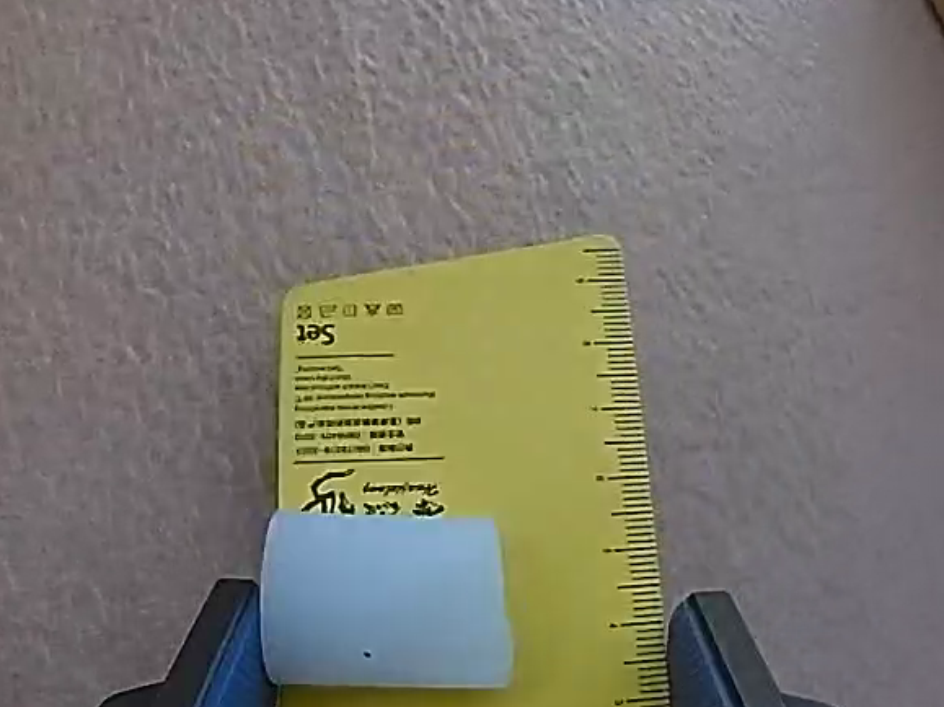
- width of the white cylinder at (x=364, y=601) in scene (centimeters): 2.0
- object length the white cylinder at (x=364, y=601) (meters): 0.029
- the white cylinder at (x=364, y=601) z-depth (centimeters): 11.4
